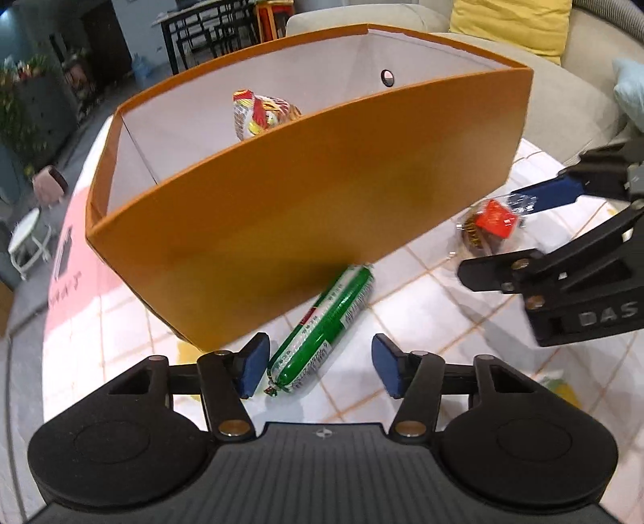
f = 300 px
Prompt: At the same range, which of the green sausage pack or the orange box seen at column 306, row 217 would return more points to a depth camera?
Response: the orange box

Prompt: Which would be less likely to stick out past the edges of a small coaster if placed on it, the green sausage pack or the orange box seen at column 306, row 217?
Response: the green sausage pack

